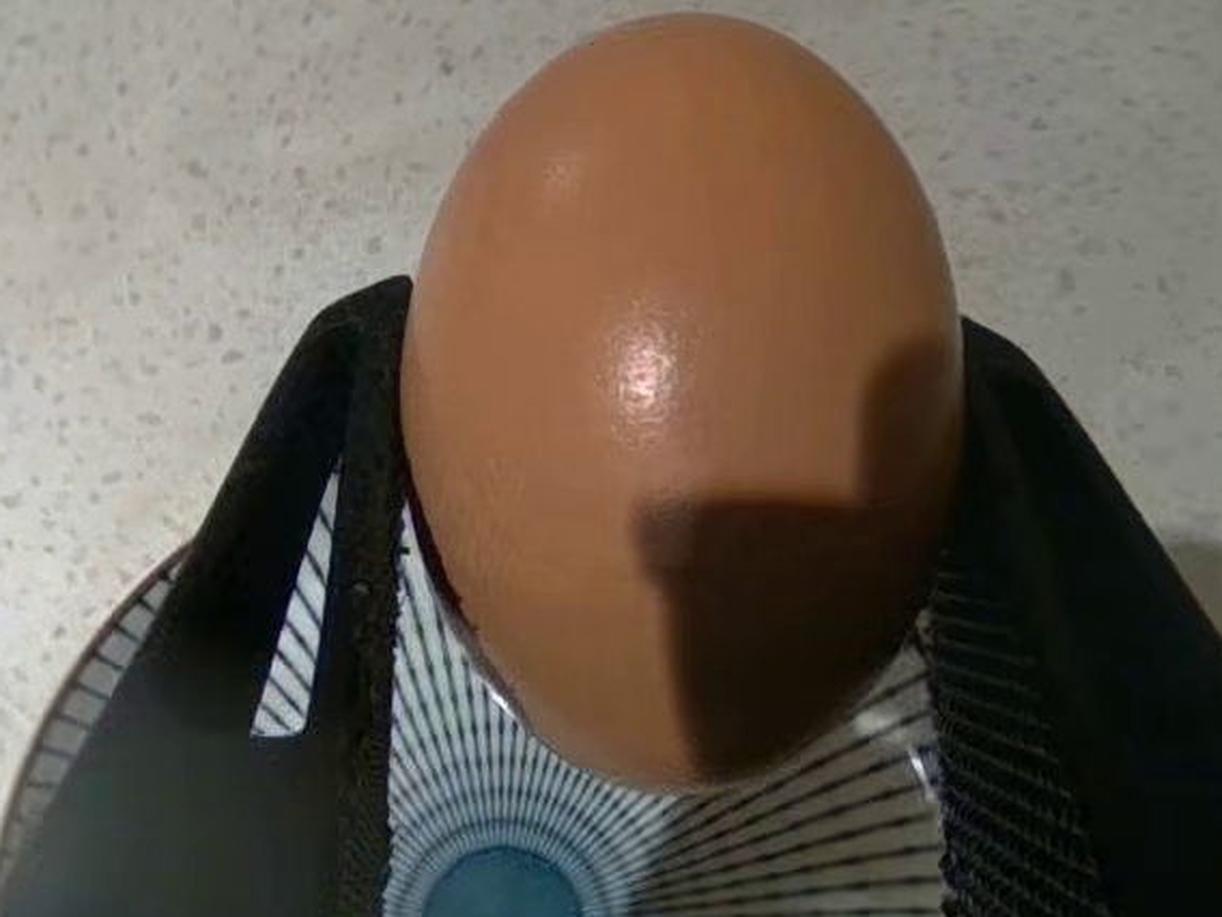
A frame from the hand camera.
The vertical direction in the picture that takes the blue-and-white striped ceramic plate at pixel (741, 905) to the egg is up.
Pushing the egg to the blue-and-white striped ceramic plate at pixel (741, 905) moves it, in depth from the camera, farther
